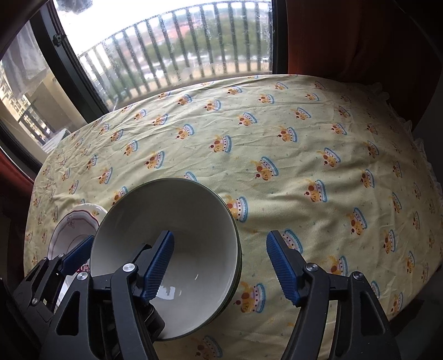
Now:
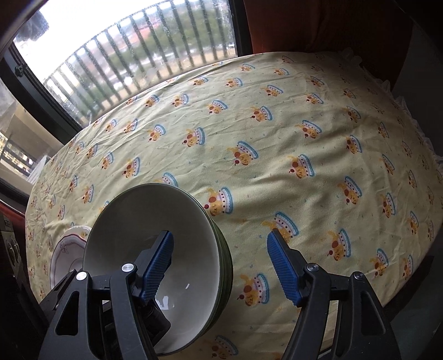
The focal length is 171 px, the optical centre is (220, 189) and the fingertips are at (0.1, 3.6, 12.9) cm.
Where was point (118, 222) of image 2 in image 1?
[135, 212]
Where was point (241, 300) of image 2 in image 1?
[236, 305]
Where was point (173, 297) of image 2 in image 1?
[180, 288]
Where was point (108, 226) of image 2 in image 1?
[123, 215]
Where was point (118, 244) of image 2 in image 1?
[131, 232]
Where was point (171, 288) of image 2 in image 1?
[179, 279]
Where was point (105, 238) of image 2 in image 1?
[118, 225]
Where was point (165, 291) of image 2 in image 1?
[172, 282]
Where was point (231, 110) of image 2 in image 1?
[260, 125]
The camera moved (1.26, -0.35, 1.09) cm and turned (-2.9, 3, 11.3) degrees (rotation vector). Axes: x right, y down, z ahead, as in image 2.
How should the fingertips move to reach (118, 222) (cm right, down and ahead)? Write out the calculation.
Match in image 1: (135, 212)
Lens distortion: too large to triangulate
Depth by eye ≈ 12.4 cm
Right of the camera ≈ -8.6 cm
Down from the camera ≈ 2.8 cm
From the fingertips = (right, down, depth) - fingertips = (-8.6, 2.8, 12.4) - (0.1, 3.6, 12.9) = (-8.7, -0.8, -0.5) cm
Between the fingers? no
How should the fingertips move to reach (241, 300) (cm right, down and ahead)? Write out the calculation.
Match in image 1: (236, 305)
Lens distortion: too large to triangulate
Depth by eye ≈ 16.1 cm
Right of the camera ≈ 2.3 cm
Down from the camera ≈ 12.4 cm
From the fingertips = (right, down, depth) - fingertips = (2.3, 12.4, 16.1) - (0.1, 3.6, 12.9) = (2.2, 8.8, 3.2) cm
Between the fingers? no
